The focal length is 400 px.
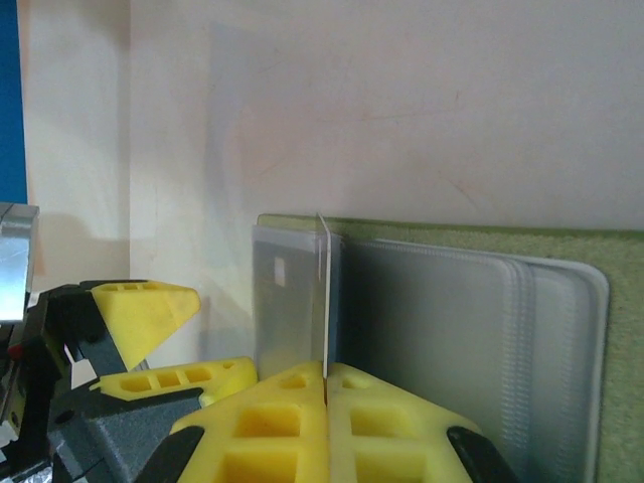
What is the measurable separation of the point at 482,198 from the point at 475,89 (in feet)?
0.083

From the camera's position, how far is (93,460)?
0.131 meters

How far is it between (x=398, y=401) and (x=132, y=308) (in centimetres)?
21.3

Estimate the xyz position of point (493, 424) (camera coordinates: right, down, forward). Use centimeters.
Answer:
(3.7, 3.9, 8.3)

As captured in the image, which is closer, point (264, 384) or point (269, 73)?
point (264, 384)

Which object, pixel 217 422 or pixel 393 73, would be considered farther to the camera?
pixel 393 73

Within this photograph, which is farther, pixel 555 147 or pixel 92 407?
pixel 92 407

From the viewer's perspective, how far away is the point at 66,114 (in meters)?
0.556

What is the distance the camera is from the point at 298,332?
0.141 m

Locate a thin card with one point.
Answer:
(322,292)

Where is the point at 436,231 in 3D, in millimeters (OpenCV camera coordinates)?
(29, -2, 99)

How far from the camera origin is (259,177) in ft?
0.631

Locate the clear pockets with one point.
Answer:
(443, 333)

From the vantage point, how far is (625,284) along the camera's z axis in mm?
66

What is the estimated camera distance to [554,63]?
0.075 metres

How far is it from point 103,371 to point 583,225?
259 millimetres

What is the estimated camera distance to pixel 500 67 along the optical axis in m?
0.085

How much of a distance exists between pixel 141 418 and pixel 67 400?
0.028 metres

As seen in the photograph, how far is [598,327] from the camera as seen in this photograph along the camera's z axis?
0.225ft

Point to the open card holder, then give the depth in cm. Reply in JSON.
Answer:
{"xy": [569, 347], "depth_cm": 7.2}
